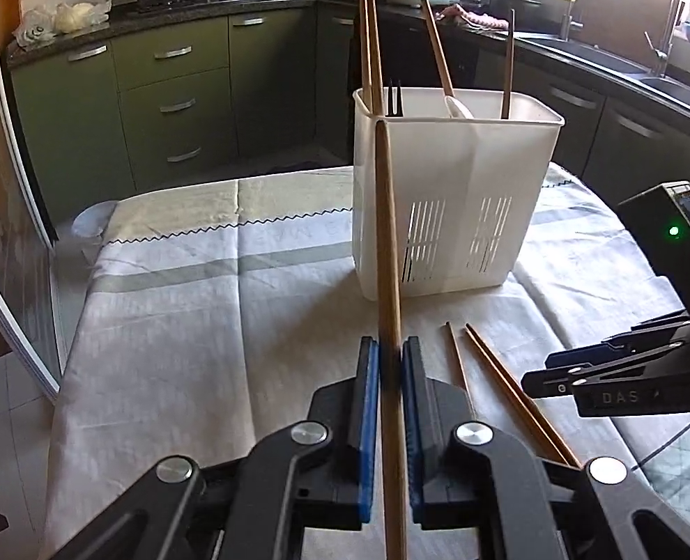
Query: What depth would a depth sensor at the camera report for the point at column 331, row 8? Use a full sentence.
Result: In camera coordinates, the point at column 331, row 8 has a depth of 1452 mm.
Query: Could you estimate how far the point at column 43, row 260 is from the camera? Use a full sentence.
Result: The distance between the lens and the point at column 43, row 260 is 1270 mm.
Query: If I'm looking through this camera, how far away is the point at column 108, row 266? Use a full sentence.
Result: Seen from the camera, the point at column 108, row 266 lies at a depth of 363 mm.
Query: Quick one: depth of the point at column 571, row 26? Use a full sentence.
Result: The estimated depth of the point at column 571, row 26 from the camera is 1123 mm.
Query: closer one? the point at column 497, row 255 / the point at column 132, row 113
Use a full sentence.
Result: In the depth comparison of the point at column 497, row 255 and the point at column 132, row 113, the closer one is the point at column 497, row 255.
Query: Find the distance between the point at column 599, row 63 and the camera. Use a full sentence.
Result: The point at column 599, row 63 appears at a camera distance of 986 mm.
